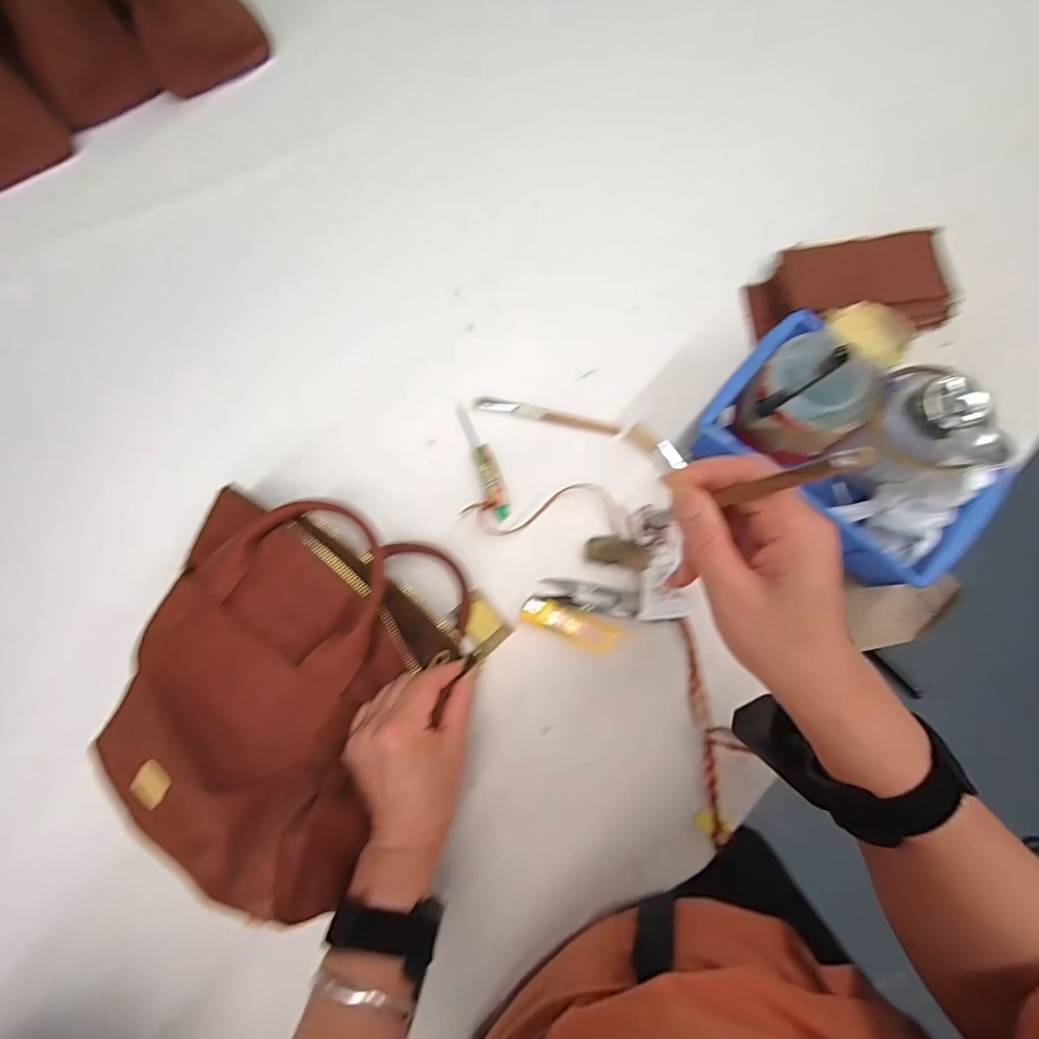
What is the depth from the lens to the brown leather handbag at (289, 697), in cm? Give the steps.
Opposite edges: (364, 520), (187, 876)
Real size parallel to the image plane ≈ 28.1 cm
Size in pixels = √((364 - 187)² + (876 - 520)²) = 398 px
Focal length ≈ 500 px
Depth = focal length × real size / size in pixels = 500 × 28.1 / 398 = 35.3 cm
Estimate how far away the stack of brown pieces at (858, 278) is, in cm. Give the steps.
Opposite edges: (744, 304), (949, 275)
Real size parallel to the image plane ≈ 19.3 cm
Size in pixels = √((949 - 744)² + (304 - 275)²) = 207 px
Depth = focal length × real size / size in pixels = 500 × 19.3 / 207 = 46.6 cm
